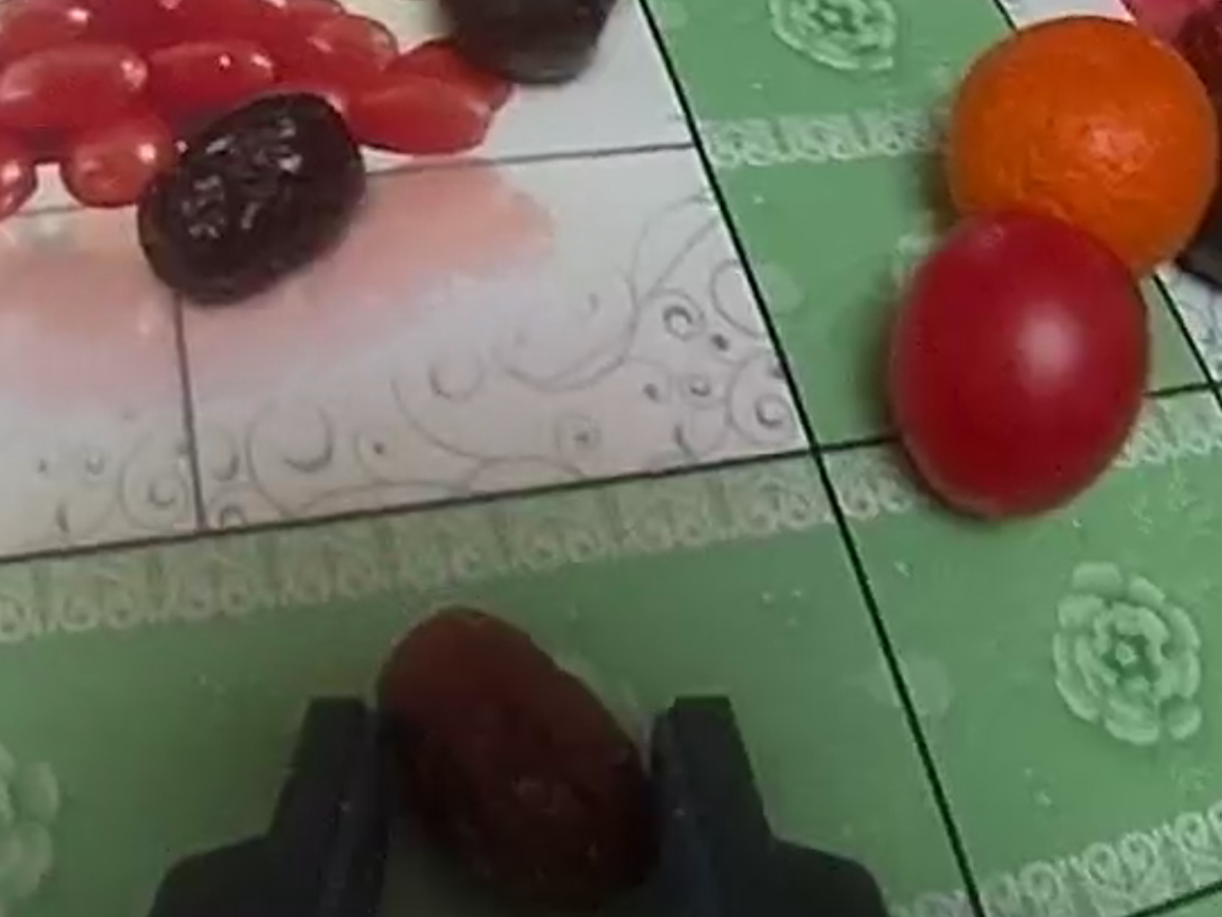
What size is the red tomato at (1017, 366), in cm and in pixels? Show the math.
True size ≈ 3.1 cm
Opposite edges: (1017, 215), (1017, 513)
Size in pixels = 513 - 215 = 298 px
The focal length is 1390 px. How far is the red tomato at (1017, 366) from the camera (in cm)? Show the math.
Distance = focal length · true size / size in pixels = 1390 · 3.1 / 298 = 14.5 cm
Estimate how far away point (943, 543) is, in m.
0.147
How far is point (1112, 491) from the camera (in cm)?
15.3
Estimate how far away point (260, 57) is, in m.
0.179
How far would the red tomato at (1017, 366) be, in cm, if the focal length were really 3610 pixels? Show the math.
Distance = focal length · true size / size in pixels = 3610 · 3.1 / 298 = 37.6 cm
